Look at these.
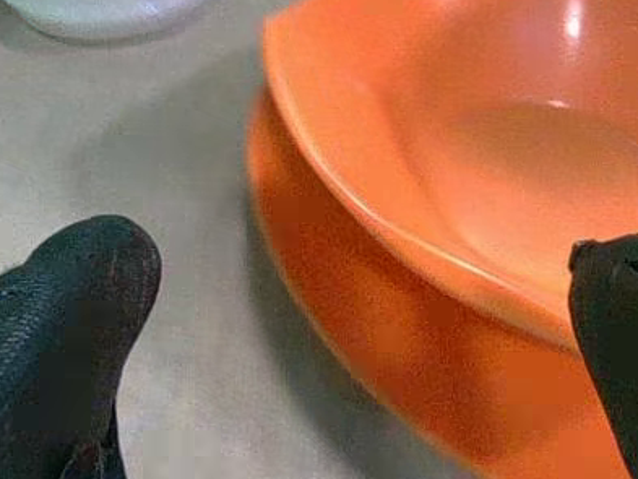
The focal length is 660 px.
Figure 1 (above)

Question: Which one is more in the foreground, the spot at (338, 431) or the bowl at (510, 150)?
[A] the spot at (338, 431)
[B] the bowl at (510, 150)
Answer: A

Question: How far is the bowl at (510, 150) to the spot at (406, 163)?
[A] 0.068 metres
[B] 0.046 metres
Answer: B

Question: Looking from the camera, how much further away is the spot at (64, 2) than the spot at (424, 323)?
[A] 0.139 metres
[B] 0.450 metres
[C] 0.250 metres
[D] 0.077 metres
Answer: D

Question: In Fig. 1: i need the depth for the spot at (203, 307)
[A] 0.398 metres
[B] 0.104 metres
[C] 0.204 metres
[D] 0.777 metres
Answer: C

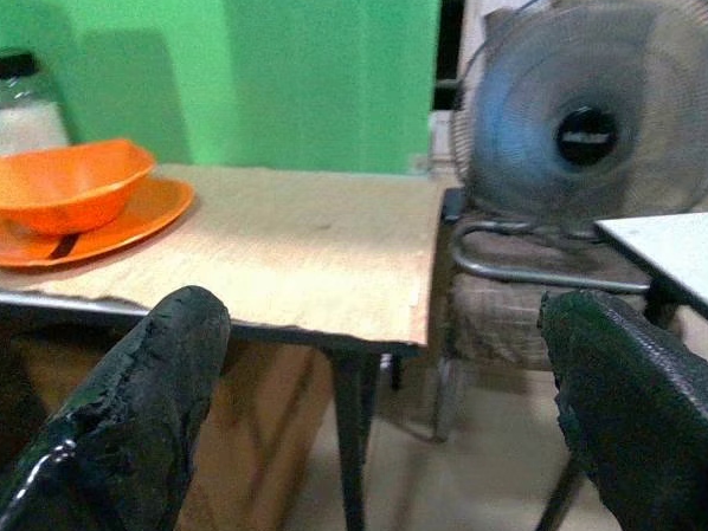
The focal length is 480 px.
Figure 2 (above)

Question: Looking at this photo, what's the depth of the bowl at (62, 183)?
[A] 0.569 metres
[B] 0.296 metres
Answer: A

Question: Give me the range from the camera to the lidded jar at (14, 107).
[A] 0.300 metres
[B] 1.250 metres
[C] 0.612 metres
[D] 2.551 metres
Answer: C

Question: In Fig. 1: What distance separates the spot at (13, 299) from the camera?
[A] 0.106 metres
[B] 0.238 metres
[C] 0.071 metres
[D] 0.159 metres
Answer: C

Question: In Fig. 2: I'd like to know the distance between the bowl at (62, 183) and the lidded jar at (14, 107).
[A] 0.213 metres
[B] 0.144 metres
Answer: B

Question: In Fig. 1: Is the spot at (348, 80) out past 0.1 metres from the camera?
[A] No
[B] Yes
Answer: B

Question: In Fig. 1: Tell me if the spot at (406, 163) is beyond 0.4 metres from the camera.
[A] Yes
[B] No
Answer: B

